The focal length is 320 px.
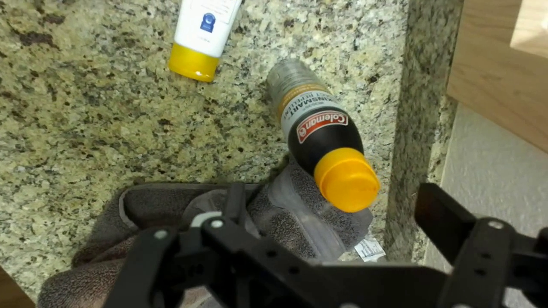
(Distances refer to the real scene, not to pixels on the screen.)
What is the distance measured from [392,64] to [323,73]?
7.7cm

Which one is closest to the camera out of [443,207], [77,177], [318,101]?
[443,207]

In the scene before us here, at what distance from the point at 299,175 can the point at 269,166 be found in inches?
2.31

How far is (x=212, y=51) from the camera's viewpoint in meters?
0.283

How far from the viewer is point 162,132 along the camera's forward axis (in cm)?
35.0

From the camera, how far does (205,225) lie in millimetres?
113

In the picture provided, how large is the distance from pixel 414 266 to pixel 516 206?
0.711 ft

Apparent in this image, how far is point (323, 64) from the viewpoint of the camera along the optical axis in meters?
0.331

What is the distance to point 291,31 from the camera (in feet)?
1.009

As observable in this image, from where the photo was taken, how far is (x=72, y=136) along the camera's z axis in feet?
1.116

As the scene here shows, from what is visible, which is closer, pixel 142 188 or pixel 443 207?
pixel 443 207

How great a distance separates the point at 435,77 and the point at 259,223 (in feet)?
0.813

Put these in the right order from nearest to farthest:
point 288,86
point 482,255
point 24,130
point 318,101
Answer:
1. point 482,255
2. point 318,101
3. point 288,86
4. point 24,130

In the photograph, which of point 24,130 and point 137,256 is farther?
point 24,130

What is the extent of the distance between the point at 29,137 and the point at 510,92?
0.436m

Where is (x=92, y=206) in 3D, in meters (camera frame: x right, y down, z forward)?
(-0.226, 0.065, 0.393)

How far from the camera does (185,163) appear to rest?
37.6 cm

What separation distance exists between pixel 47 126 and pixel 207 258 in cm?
31.3

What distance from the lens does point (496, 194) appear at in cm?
26.9

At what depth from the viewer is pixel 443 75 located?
0.927ft

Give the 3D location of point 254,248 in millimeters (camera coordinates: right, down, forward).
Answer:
(-6, 28, 93)

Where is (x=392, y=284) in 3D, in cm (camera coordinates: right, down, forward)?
(3.3, 3.6, 8.8)

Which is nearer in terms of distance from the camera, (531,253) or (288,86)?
(531,253)
